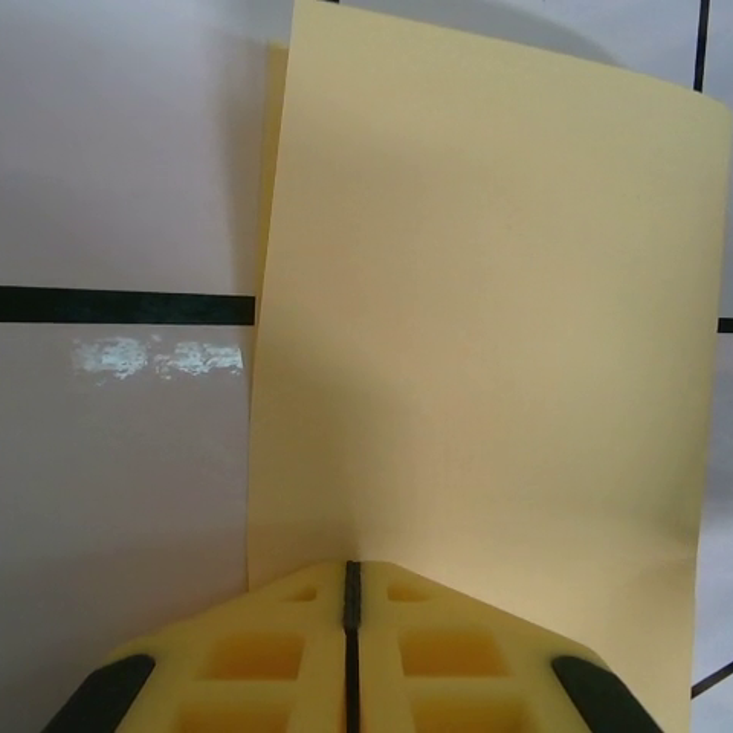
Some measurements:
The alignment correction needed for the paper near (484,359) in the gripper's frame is 2.1 centimetres to the right and 3.0 centimetres up.
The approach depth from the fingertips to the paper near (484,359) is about 2.0 centimetres.
